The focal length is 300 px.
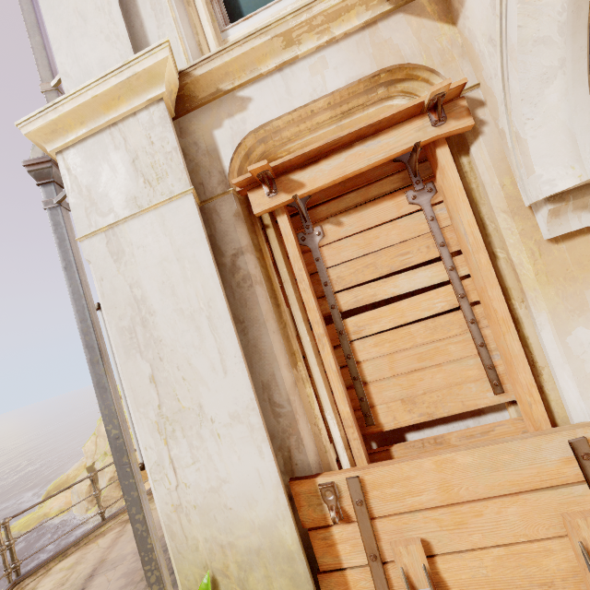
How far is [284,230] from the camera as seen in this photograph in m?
2.21

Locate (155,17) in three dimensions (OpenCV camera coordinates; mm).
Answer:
(-1135, -2258, 2396)

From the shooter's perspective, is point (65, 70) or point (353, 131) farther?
point (65, 70)

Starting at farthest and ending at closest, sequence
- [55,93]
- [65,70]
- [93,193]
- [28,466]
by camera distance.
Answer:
[28,466]
[55,93]
[65,70]
[93,193]

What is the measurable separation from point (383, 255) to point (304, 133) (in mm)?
1142

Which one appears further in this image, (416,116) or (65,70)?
(65,70)

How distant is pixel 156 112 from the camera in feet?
6.97

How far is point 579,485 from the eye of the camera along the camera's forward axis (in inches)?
69.4

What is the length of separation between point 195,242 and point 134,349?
2.98 ft

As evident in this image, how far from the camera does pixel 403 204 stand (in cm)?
220

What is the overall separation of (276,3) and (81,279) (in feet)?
9.28

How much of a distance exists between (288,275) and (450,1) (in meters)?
2.10

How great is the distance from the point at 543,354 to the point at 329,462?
5.38 feet

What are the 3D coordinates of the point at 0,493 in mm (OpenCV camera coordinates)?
(-43962, 29652, 44031)

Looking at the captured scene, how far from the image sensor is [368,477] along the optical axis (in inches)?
79.0

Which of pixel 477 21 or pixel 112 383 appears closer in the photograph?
pixel 477 21

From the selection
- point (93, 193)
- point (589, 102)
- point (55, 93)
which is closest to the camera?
point (589, 102)

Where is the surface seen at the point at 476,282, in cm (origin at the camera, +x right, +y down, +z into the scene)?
(126, -9, 205)

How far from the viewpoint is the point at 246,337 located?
2.23 metres

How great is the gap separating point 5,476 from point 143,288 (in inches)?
3214

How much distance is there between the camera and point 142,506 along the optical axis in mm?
2330

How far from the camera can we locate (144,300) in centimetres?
214

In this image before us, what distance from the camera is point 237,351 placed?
2.00 m
